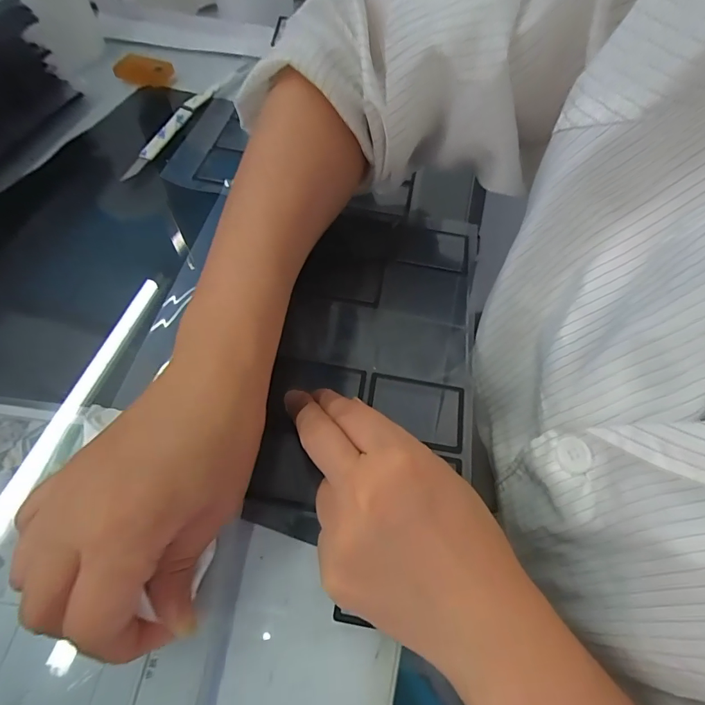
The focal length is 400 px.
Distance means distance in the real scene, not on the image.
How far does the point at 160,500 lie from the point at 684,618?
20.0 centimetres

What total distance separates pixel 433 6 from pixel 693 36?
106mm

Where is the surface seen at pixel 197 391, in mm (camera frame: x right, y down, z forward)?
(-71, 18, 184)

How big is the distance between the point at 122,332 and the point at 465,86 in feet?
3.642

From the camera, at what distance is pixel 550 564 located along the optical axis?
23.5 cm

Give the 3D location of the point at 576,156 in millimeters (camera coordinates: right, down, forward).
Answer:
(97, -85, 172)

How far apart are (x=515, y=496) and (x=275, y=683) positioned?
0.568 ft

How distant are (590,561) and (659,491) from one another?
6.4 centimetres

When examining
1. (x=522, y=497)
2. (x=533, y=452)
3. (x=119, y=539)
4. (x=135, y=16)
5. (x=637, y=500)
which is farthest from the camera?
(x=135, y=16)

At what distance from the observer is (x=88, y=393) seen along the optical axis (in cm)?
101.6

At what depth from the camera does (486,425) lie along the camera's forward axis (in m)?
0.302

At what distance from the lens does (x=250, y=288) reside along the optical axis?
0.717 ft

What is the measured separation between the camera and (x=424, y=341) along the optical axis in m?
0.276

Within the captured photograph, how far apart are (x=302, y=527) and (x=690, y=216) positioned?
22.7cm

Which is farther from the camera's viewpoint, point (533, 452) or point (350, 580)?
point (533, 452)

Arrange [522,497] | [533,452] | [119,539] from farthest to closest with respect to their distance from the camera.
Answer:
[522,497] > [533,452] > [119,539]

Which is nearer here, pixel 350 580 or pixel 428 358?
pixel 350 580

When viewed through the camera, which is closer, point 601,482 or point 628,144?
point 628,144

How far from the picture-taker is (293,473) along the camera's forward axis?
0.227 meters

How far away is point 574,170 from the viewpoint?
175 mm

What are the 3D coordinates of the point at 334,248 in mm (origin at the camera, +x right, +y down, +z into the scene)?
(-14, -81, 312)

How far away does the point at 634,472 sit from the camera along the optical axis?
16.8 cm

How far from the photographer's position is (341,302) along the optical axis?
281 mm
